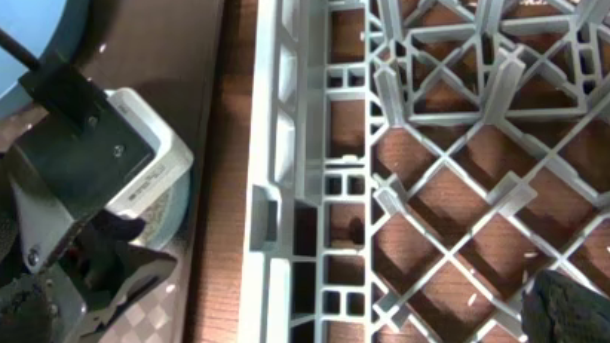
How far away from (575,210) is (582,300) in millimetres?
210

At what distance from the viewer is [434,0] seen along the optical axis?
300 millimetres

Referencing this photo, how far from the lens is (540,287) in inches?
3.71

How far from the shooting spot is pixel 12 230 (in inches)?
6.69

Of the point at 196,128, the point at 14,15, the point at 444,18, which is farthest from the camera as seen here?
the point at 14,15

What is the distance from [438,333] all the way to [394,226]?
62mm

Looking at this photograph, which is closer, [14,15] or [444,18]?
[444,18]

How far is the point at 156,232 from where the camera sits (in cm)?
29.5

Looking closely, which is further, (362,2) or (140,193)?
(362,2)

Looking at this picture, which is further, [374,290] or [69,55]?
[69,55]

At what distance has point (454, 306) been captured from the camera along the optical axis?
0.276 metres

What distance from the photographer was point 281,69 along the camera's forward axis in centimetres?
23.5

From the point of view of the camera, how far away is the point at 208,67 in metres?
0.335

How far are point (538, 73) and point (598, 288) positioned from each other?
11.9cm

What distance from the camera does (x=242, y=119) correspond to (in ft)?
1.077

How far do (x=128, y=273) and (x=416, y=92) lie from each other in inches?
7.39

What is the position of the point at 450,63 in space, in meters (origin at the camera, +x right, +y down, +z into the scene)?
(0.085, -0.064, 0.284)

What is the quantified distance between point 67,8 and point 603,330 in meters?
0.365

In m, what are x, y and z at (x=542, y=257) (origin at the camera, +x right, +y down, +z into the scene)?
(0.128, 0.046, 0.270)

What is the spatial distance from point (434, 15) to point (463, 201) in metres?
0.117

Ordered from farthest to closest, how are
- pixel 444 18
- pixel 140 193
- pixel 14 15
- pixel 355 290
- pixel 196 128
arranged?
pixel 14 15, pixel 196 128, pixel 444 18, pixel 355 290, pixel 140 193

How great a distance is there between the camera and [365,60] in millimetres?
300

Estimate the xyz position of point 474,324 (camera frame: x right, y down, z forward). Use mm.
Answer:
(92, 83, 273)
